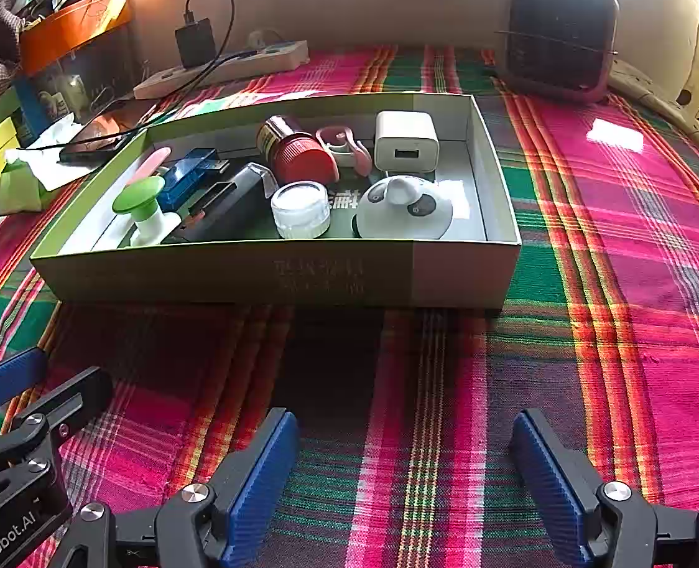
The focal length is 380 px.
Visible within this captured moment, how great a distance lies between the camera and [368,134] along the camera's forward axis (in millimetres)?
245

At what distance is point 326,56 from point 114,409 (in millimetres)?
491

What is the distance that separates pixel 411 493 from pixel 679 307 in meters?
0.154

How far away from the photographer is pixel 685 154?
0.244 meters

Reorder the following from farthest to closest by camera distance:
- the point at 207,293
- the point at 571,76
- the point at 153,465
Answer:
the point at 571,76, the point at 207,293, the point at 153,465

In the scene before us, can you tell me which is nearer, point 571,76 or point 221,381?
point 221,381

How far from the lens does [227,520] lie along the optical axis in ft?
0.212

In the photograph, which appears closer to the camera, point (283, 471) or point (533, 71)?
point (283, 471)

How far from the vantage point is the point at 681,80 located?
1.065ft

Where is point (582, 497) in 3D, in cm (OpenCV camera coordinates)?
(4.8, 4.5, 6.0)

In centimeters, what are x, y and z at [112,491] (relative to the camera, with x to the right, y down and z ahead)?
(-9.5, 7.5, 11.1)

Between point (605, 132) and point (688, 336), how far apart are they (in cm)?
22.2

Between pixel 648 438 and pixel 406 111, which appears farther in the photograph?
pixel 406 111

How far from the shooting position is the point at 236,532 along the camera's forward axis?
6.4 cm

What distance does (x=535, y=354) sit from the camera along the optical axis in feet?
0.427

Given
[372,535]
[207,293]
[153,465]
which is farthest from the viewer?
[207,293]

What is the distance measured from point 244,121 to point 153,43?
0.532 meters

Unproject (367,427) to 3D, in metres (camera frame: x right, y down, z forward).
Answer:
(0.005, 0.048, 0.121)

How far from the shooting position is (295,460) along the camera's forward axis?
0.114m

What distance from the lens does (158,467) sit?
0.117 m

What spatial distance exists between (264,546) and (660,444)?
14.2cm

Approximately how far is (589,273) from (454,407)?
0.096 metres

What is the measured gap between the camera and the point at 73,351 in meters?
0.160
